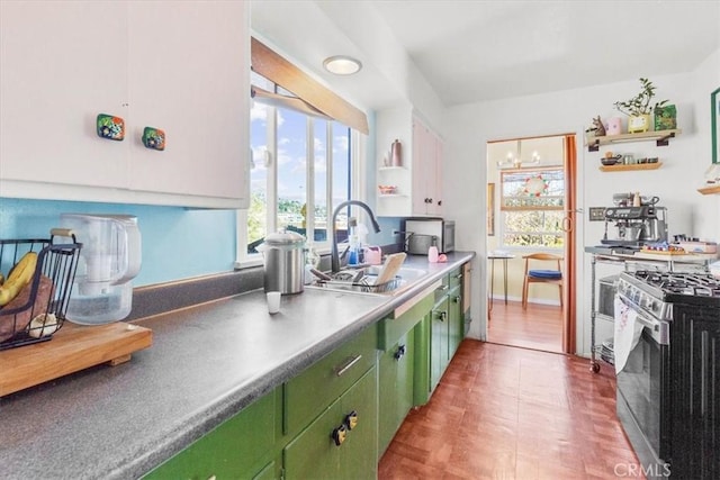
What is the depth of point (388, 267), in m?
1.69
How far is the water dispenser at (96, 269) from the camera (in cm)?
87.4
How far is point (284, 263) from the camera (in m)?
1.50
